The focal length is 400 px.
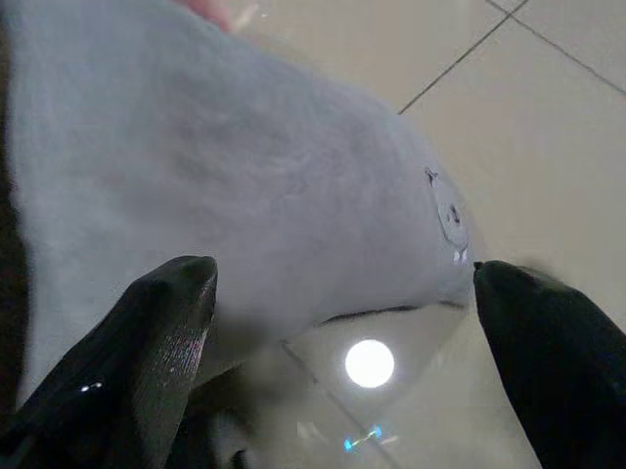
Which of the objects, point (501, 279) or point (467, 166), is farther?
point (467, 166)

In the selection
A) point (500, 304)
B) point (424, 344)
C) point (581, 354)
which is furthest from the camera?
point (424, 344)

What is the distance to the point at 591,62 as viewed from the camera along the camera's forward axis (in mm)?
537

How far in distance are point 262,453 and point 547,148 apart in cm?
48.8

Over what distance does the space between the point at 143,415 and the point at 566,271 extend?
50.0 centimetres

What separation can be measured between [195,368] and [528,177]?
1.629 feet

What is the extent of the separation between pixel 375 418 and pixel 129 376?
414 millimetres

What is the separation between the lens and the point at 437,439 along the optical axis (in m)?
0.42

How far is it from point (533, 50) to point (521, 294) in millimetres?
590

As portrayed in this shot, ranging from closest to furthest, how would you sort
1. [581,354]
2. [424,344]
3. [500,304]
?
[581,354] → [500,304] → [424,344]

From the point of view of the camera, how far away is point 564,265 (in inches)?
17.95

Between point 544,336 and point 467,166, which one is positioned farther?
point 467,166

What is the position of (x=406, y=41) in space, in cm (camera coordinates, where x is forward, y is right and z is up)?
(54.9, 12.5, 26.7)

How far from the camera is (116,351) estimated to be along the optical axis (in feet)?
0.21

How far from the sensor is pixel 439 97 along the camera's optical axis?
52.2 cm

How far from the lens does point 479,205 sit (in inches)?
18.71

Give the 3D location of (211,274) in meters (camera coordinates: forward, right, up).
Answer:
(0.102, -0.026, -0.010)

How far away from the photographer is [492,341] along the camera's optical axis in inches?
3.72

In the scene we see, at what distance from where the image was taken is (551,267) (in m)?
0.46

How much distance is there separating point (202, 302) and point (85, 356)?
1.21 inches

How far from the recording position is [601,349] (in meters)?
0.06

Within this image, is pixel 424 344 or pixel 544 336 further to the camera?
pixel 424 344

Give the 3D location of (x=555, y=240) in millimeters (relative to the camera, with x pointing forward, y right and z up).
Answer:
(464, 279, -7)
